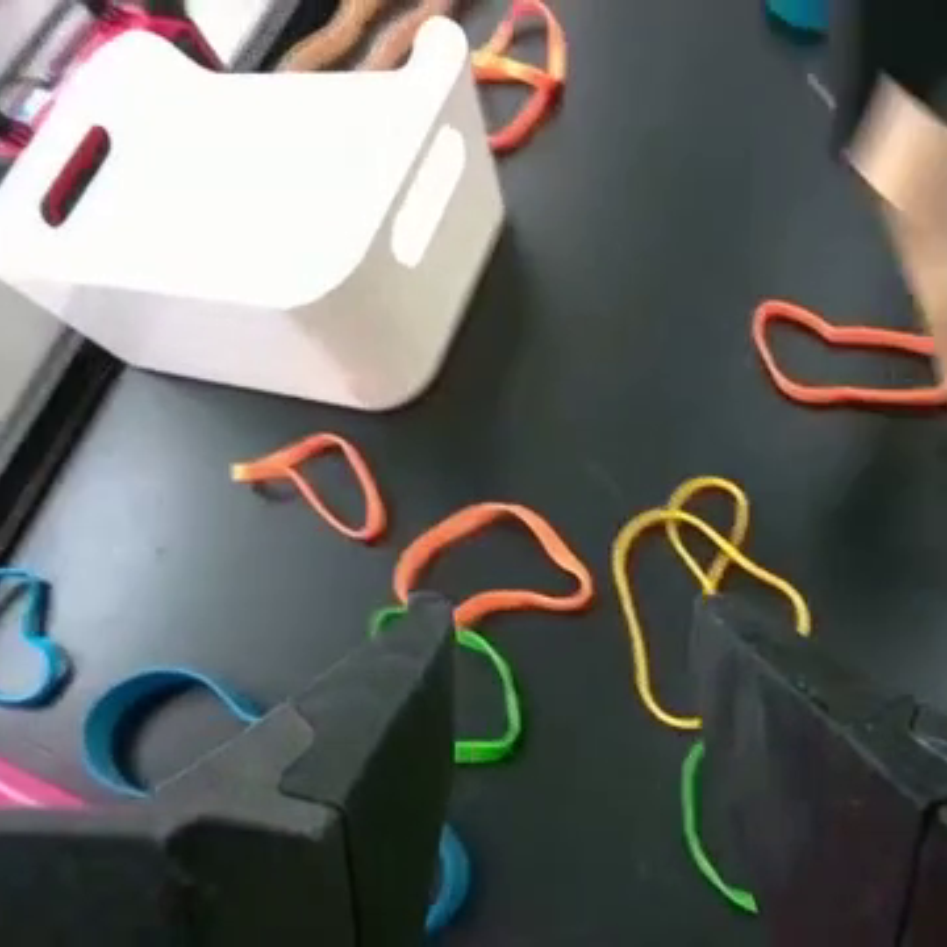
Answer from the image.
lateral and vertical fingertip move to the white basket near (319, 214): Left: 97 millimetres, then up: 37 millimetres.
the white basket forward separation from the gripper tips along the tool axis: 328 millimetres.
